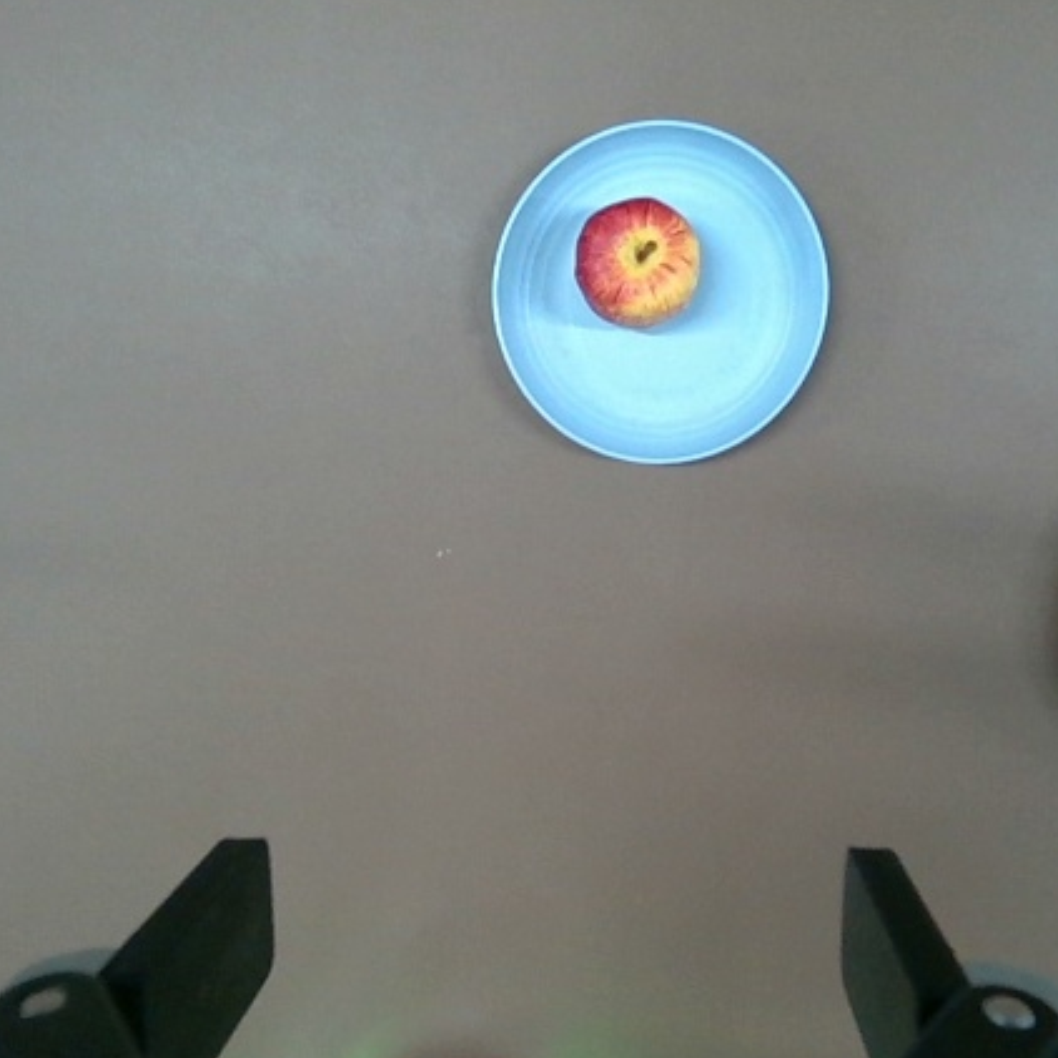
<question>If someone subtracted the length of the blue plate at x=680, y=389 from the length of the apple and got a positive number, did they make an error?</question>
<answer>yes</answer>
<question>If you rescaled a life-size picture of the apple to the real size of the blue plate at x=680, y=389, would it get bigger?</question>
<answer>yes</answer>
